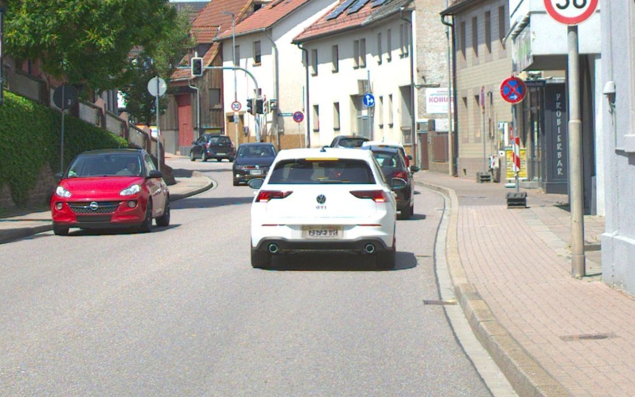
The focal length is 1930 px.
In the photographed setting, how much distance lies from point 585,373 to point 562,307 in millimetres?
4286

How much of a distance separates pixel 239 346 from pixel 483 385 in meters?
2.77

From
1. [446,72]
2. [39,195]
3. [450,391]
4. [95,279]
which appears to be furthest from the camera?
[446,72]

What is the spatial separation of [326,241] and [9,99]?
617 inches

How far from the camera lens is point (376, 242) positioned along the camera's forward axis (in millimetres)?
22323

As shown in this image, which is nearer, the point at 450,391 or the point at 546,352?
the point at 450,391

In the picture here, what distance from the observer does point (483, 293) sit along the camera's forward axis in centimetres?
1811

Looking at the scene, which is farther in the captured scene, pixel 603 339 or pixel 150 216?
pixel 150 216

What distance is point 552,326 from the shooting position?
14.7 m

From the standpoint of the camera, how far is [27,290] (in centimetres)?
2031

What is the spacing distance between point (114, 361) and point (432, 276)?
864cm

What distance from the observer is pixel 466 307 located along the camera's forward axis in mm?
17880

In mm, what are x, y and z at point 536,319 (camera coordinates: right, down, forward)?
(1730, 950, 15267)

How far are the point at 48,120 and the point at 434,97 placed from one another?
34.5 meters

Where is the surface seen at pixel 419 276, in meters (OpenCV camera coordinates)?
(1.16, 0.87, 21.84)

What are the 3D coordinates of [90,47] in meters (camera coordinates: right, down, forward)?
(-5.31, -3.50, 44.99)

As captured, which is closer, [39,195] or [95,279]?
[95,279]

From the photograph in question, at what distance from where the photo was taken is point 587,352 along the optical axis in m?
12.9

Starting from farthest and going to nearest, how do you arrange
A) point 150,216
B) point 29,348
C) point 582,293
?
point 150,216
point 582,293
point 29,348

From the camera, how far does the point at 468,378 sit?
504 inches

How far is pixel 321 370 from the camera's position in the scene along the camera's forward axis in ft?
43.0

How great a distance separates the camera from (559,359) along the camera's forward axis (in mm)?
12677

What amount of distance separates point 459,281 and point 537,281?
1.04 meters
